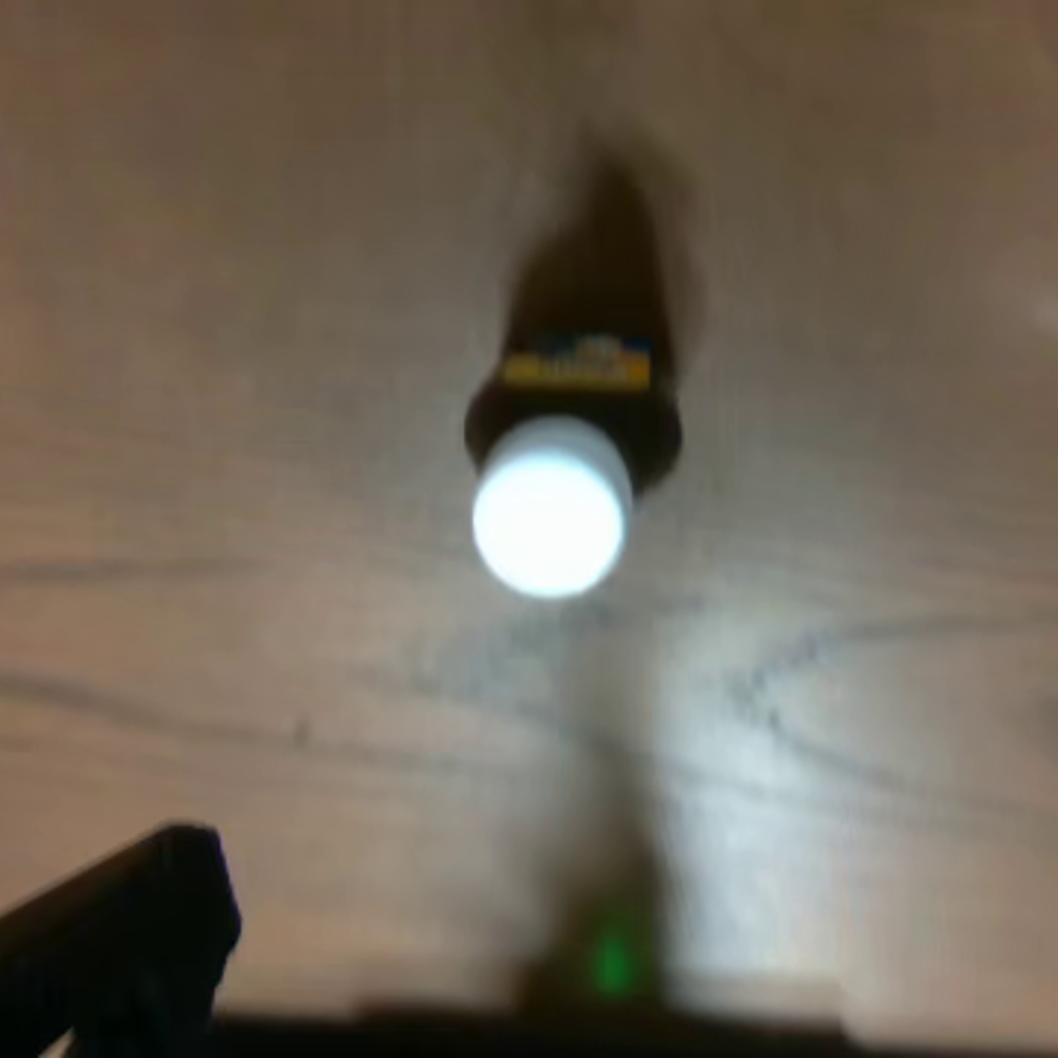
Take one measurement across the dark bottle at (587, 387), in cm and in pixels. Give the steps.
Physical span ~ 4.8 cm
Edges: (503, 355), (678, 423)
Apparent span = sqrt((678 - 503)**2 + (423 - 355)**2) = 188 px
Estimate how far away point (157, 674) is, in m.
0.32
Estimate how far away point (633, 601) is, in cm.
31.2
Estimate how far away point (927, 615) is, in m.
0.31
